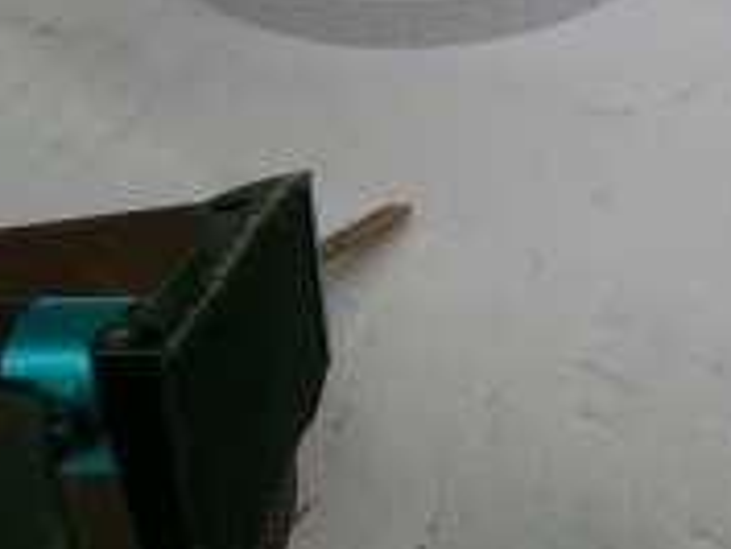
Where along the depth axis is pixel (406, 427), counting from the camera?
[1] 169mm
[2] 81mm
1
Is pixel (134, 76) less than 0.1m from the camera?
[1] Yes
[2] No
2
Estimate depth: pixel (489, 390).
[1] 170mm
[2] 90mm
1
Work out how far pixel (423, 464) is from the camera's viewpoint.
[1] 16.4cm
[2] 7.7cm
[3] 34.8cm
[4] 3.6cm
1
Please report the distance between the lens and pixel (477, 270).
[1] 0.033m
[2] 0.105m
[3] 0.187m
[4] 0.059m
3
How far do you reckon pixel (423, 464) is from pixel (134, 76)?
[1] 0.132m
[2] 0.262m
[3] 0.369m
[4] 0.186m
1
